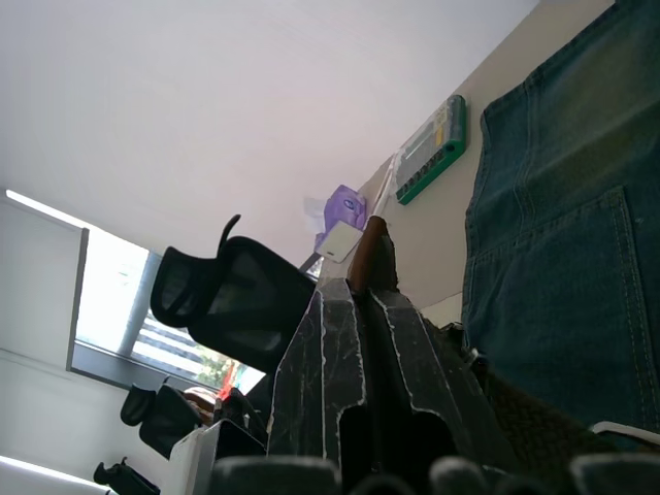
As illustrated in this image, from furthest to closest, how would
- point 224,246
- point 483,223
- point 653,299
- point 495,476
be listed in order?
point 224,246
point 483,223
point 653,299
point 495,476

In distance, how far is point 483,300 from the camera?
13.96 inches

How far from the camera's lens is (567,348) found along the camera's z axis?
0.261m

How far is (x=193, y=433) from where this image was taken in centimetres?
15.3

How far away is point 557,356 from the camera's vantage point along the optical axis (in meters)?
0.265

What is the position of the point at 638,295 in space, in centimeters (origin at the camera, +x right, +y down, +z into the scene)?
(18.3, 3.1, 23.3)

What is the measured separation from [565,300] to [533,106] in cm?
23.4

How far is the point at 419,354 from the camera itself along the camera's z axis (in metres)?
0.064

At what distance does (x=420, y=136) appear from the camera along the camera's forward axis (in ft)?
2.090

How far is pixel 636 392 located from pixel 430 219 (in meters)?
0.346

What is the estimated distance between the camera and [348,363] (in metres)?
0.061

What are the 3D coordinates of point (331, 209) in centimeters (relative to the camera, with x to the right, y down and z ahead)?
(0.6, -6.5, 78.5)

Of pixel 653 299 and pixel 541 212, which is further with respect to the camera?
pixel 541 212

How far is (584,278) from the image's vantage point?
27.1cm

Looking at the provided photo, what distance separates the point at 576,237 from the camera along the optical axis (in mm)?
291

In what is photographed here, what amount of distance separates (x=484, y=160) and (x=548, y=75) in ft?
0.344

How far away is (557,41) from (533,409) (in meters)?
0.483

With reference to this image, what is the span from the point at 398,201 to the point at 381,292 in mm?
571

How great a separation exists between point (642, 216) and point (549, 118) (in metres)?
0.171

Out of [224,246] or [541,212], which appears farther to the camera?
[224,246]

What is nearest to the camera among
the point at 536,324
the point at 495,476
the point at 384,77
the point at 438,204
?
the point at 495,476

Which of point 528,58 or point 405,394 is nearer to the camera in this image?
point 405,394

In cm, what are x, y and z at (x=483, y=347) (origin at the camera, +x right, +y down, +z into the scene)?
(12.7, 8.5, 32.9)
